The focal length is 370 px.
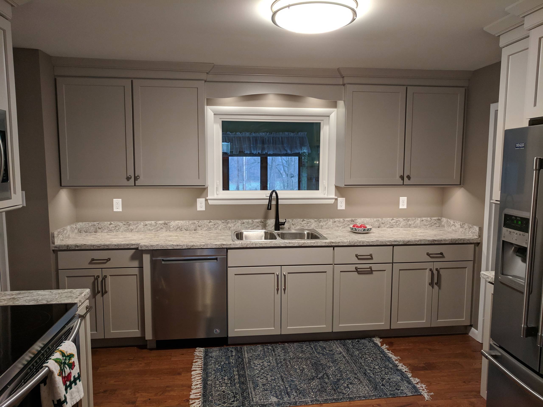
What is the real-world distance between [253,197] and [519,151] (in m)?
2.23

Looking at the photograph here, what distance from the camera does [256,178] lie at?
360cm

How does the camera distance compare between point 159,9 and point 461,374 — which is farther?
point 461,374

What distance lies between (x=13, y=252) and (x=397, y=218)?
329 centimetres

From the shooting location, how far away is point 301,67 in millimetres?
3160

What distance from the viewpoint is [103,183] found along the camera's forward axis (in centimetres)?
306

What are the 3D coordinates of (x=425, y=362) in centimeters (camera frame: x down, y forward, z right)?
(120, 284, 117)

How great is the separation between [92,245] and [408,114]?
112 inches

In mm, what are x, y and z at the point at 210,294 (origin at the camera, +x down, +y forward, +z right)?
(726, 2967, -487)

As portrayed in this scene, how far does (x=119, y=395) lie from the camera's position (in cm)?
241

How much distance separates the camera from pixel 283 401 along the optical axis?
2336 mm

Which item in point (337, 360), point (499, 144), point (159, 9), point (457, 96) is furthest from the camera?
point (457, 96)

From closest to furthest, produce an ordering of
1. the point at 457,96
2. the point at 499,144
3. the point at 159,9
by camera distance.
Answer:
the point at 159,9, the point at 499,144, the point at 457,96

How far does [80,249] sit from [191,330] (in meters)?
1.07

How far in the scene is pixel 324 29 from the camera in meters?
2.04

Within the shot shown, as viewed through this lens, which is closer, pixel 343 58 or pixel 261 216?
pixel 343 58

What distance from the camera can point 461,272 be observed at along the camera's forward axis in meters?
3.22

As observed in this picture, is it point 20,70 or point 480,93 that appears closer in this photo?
point 20,70

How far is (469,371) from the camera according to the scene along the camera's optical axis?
2.71m

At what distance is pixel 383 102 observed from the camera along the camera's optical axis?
10.7 feet

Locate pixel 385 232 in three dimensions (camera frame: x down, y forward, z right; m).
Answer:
(0.27, 3.43, 1.04)

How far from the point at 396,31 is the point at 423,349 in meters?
2.41

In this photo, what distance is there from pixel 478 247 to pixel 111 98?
10.8ft
